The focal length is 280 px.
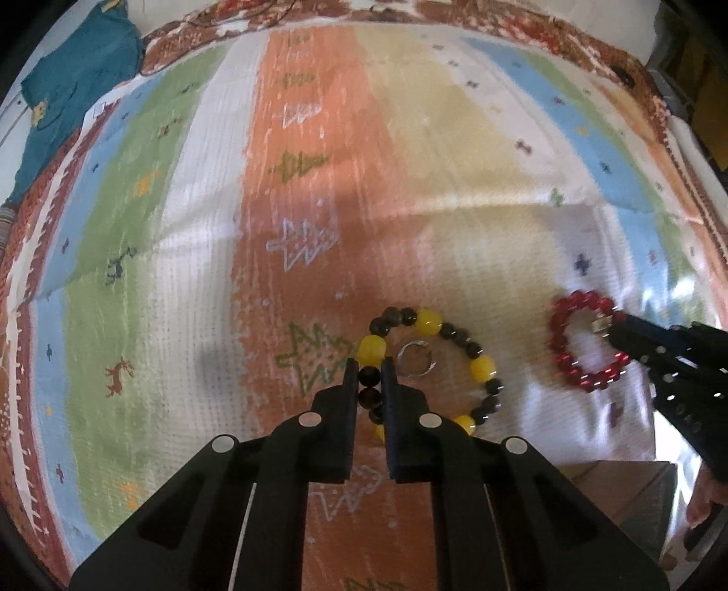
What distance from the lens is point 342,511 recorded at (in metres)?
0.112

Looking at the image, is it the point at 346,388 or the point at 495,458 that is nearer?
the point at 495,458

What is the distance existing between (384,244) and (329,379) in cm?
8.2

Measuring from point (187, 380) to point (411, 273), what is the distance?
142 millimetres

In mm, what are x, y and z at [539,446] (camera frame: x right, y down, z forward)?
(103, 88, 128)

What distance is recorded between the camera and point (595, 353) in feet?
0.472

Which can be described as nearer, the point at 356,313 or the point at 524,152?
the point at 356,313

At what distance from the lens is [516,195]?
0.573 ft

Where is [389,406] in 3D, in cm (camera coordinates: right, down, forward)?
(0.6, 3.4, 8.5)

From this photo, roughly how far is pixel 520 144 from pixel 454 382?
0.694ft

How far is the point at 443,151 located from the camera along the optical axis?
0.187 metres

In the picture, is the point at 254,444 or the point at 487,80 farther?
the point at 487,80

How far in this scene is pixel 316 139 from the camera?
0.187m

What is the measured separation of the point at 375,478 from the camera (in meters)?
0.120

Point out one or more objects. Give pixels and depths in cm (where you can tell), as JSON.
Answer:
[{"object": "thin silver ring", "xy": [415, 359]}, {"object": "woven striped blanket", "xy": [319, 182], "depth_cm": 17.3}]

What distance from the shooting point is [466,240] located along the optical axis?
0.163 m

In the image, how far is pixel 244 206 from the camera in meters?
0.164

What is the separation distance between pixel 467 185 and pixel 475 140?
0.058 metres
